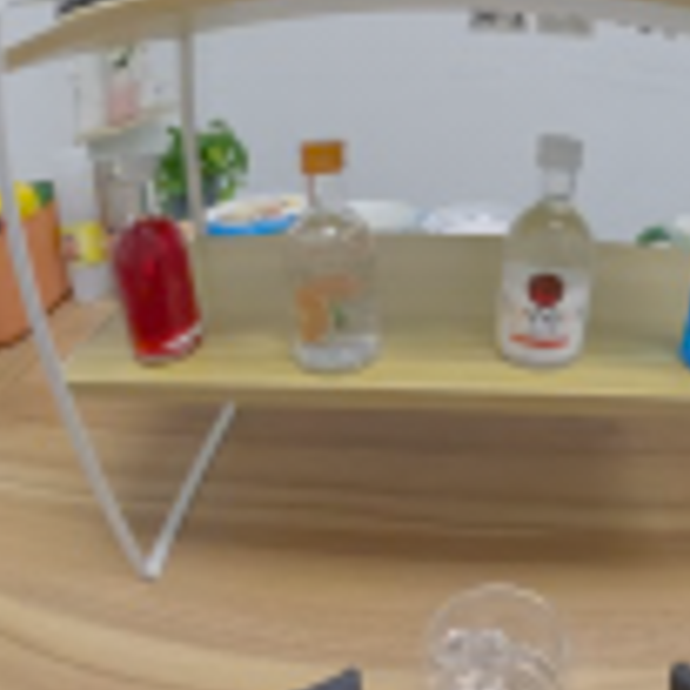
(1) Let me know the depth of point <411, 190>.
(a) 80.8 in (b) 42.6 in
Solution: (a) 80.8 in
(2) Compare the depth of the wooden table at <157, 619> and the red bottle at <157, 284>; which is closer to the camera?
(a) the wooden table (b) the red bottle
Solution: (b) the red bottle
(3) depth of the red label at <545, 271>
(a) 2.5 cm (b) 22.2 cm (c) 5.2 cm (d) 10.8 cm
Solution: (b) 22.2 cm
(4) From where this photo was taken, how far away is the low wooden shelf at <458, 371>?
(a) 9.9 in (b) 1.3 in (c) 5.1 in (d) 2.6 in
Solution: (a) 9.9 in
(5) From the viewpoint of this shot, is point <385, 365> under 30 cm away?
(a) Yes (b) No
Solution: (a) Yes
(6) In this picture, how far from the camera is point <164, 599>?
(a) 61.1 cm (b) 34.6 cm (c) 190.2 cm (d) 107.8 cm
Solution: (b) 34.6 cm
